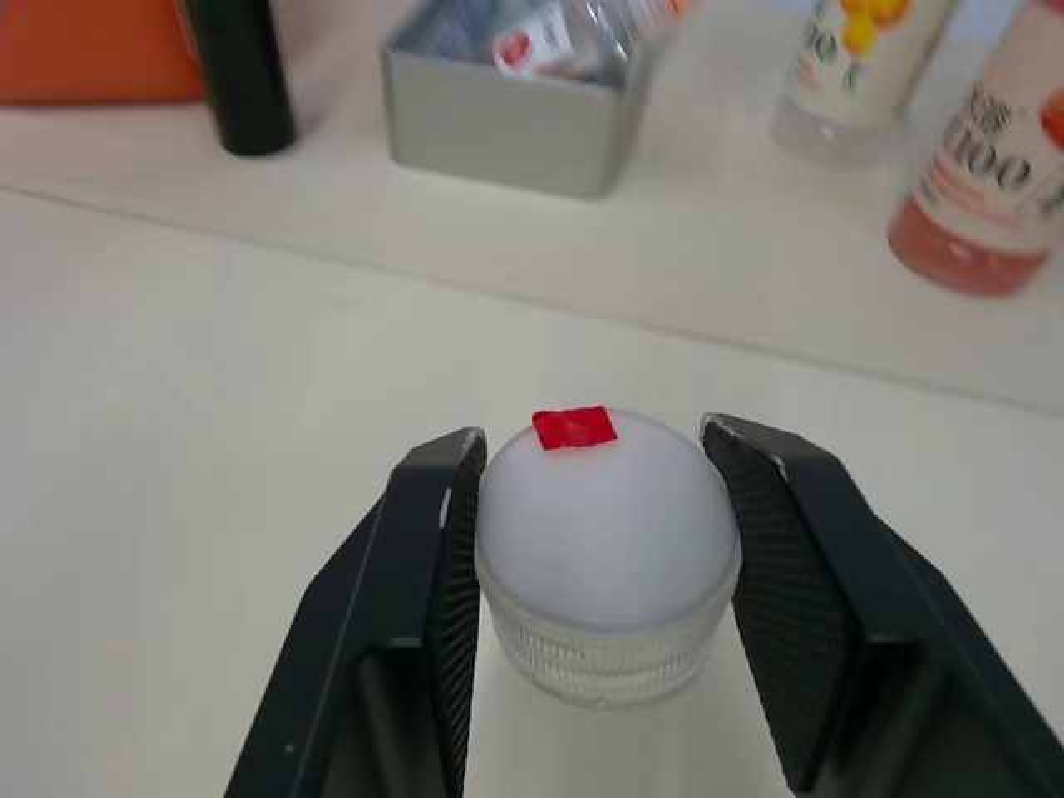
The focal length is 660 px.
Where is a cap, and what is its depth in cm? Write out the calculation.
Pixel: (607, 542)
Edge pixels: (481, 583), (738, 538)
Apparent span = sqrt((738 - 481)**2 + (583 - 538)**2) = 261 px
Real span ~ 3.3 cm
Distance from the camera = focal length * real span / apparent span = 660 * 3.3 / 261 = 8.3 cm
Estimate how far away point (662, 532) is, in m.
0.079
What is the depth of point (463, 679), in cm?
7.0
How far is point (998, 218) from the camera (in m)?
0.251
